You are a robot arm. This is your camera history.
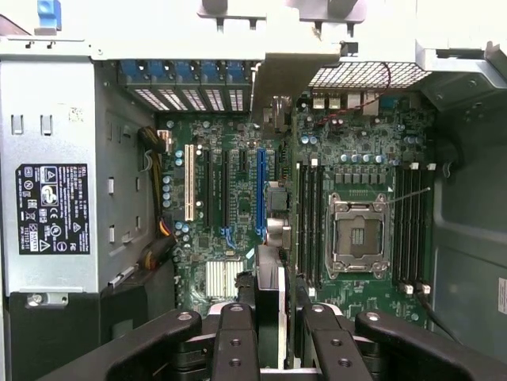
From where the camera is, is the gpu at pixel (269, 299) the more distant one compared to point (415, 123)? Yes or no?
no
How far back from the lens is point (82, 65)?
21.4 centimetres
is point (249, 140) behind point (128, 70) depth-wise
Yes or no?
yes
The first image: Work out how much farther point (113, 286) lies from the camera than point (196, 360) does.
14.3 centimetres
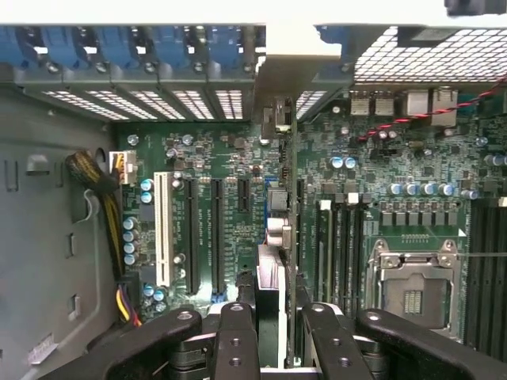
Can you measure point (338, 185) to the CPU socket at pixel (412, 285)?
10.0 centimetres
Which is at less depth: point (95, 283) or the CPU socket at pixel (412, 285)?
point (95, 283)
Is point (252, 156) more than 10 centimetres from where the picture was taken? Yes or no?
yes
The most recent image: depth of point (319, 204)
23.0 centimetres
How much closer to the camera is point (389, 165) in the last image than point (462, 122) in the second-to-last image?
8.0 centimetres
